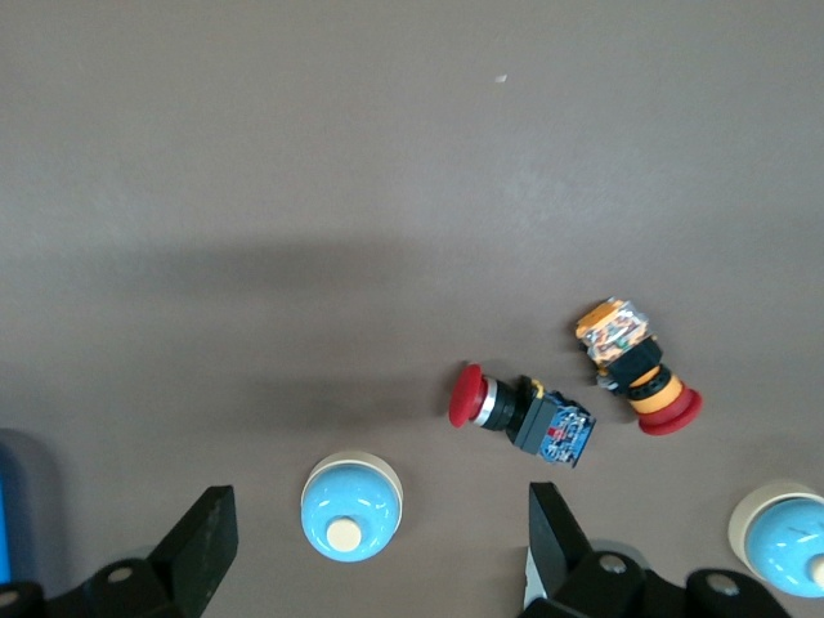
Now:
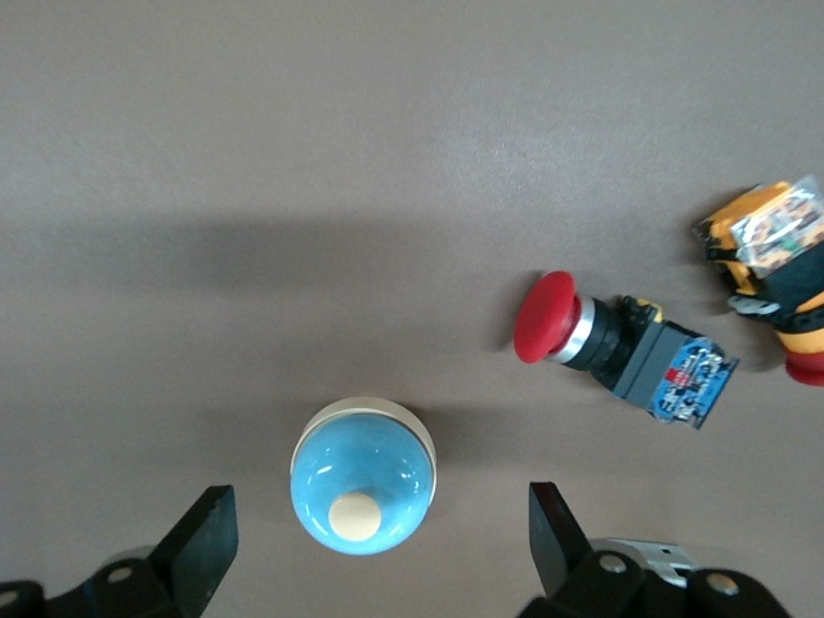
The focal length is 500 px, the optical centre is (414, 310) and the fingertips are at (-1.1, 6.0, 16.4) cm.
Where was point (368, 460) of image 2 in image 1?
[352, 496]
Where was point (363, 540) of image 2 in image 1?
[349, 551]
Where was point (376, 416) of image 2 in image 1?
[357, 465]
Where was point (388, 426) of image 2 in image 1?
[365, 472]
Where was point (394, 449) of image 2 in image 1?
[370, 488]
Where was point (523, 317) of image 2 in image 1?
[454, 394]
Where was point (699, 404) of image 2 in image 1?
[573, 451]
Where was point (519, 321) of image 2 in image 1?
[452, 397]
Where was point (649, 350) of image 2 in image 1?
[535, 416]
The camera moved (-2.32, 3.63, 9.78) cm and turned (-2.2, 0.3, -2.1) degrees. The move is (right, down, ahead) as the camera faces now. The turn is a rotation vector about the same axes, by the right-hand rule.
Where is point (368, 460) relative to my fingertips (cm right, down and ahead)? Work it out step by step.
Same point in image 1: (352, 496)
Lens distortion: small
With the camera's turn undone = (352, 496) rotated by (2.2, -0.3, 2.1) degrees = (344, 472)
Shift in x = 344 - 368 = -24 px
Pixels from centre = 344 - 414 = -70 px
Depth = (focal length * move right - pixels from centre * move ahead) / shift = (500 * (-2.32) - (-70) * 9.78) / (-24) = (-1160 - (-684.6)) / (-24) = -475.4 / (-24) = 19.8 cm
Right of the camera = (x - centre x) * depth / focal length = (368 - 414) * 19.8 / 500 = -1.8 cm
Down from the camera = (y - centre y) * depth / focal length = (460 - 310) * 19.8 / 500 = 5.9 cm
From the fingertips = (right, down, depth) - fingertips = (-1.8, 5.9, 19.8) - (-1.1, 6.0, 16.4) = (-0.7, -0.1, 3.4) cm
Would the fingertips close on that exact spot? no
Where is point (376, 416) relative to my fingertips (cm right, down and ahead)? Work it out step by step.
Same point in image 1: (357, 465)
Lens distortion: small
With the camera's turn undone = (357, 465) rotated by (2.2, -0.3, 2.1) degrees = (350, 442)
Shift in x = 350 - 376 = -26 px
Pixels from centre = 350 - 414 = -64 px
Depth = (focal length * move right - pixels from centre * move ahead) / shift = (500 * (-2.32) - (-64) * 9.78) / (-26) = (-1160 - (-625.92)) / (-26) = -534.08 / (-26) = 20.5 cm
Right of the camera = (x - centre x) * depth / focal length = (376 - 414) * 20.5 / 500 = -1.6 cm
Down from the camera = (y - centre y) * depth / focal length = (416 - 310) * 20.5 / 500 = 4.3 cm
From the fingertips = (right, down, depth) - fingertips = (-1.6, 4.3, 20.5) - (-1.1, 6.0, 16.4) = (-0.5, -1.7, 4.1) cm
Would the fingertips close on that exact spot? no
